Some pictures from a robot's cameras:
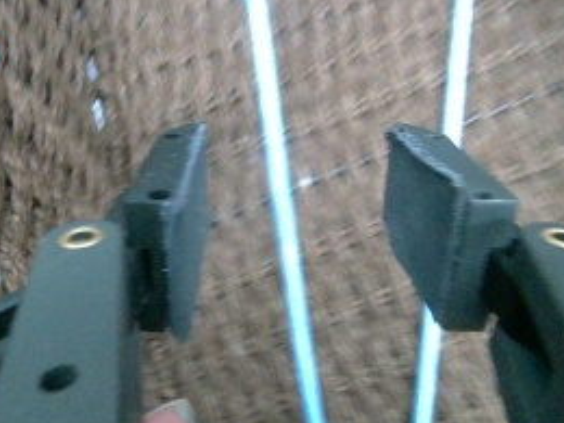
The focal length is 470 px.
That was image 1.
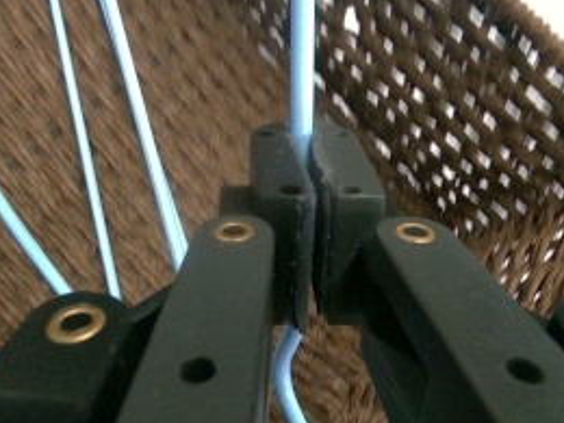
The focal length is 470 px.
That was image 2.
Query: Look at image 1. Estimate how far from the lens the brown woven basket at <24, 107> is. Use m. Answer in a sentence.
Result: The photo places the brown woven basket at <24, 107> at a depth of 0.126 meters.
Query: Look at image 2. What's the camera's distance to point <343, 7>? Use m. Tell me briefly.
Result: Point <343, 7> lies at roughly 0.217 meters from the camera.
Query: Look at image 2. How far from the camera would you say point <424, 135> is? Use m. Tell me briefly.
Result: The distance between the lens and point <424, 135> is 0.234 meters.
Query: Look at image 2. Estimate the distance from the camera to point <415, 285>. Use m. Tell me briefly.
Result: By my estimate, point <415, 285> is 0.069 meters from the camera.
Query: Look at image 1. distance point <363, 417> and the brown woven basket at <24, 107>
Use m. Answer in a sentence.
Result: Measured in 3D, the distance from point <363, 417> to the brown woven basket at <24, 107> is 0.150 meters.
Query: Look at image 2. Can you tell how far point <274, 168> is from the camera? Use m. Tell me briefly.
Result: The range from the camera to point <274, 168> is 0.099 meters.
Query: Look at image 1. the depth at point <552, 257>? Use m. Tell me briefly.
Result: From the lens, point <552, 257> is about 0.072 meters away.
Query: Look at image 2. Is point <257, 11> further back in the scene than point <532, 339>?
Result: Yes
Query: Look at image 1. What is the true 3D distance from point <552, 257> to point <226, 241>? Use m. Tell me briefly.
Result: Between point <552, 257> and point <226, 241>, the distance is 0.132 meters.
